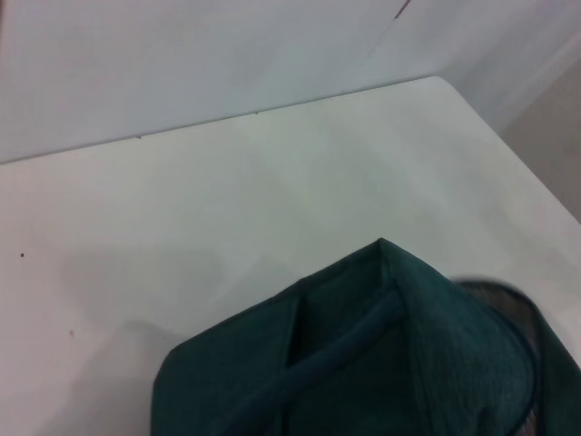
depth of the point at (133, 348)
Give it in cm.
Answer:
33.9 centimetres.
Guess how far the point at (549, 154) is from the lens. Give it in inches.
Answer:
53.7 inches.
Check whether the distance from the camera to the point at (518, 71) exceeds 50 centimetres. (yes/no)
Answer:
Yes.
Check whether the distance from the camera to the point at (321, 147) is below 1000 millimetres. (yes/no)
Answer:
Yes.
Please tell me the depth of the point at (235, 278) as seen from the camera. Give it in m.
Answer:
0.406 metres.
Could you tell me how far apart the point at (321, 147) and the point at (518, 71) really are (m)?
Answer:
0.639 metres.
